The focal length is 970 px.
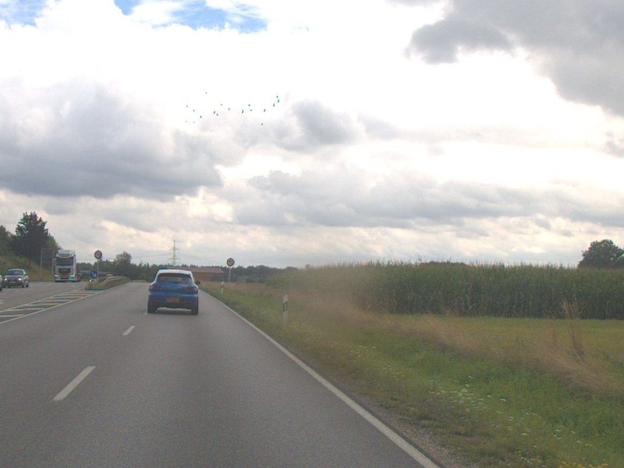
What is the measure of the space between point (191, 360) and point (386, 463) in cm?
938

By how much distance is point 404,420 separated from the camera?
10746mm

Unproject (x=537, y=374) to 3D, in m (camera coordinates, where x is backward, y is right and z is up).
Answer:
(-15.82, 3.60, -2.15)

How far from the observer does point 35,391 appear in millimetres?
11881

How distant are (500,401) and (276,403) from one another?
3.49m

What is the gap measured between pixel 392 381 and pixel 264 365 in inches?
113

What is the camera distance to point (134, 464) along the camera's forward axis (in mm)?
7610

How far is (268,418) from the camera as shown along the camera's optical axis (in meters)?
10.4

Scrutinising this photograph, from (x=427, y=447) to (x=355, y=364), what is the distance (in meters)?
8.36

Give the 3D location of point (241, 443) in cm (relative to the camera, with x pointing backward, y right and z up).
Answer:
(-875, -64, -182)

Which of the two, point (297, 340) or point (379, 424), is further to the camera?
point (297, 340)

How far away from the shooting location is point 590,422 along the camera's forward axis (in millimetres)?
11905

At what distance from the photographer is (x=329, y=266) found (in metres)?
57.4

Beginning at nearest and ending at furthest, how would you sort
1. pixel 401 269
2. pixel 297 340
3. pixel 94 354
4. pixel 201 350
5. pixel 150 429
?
pixel 150 429 → pixel 94 354 → pixel 201 350 → pixel 297 340 → pixel 401 269

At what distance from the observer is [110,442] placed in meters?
8.63

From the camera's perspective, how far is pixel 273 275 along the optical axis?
72.9m

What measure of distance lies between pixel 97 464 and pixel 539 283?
39.5 m

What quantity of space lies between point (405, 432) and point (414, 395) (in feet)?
11.4

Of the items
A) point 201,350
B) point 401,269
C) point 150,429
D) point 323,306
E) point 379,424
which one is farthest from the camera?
point 401,269

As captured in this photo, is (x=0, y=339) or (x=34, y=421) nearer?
(x=34, y=421)

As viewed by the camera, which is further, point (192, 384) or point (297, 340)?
point (297, 340)

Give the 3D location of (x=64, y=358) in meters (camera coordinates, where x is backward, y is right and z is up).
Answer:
(-16.69, -4.36, -2.10)

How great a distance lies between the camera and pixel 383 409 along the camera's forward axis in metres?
11.8
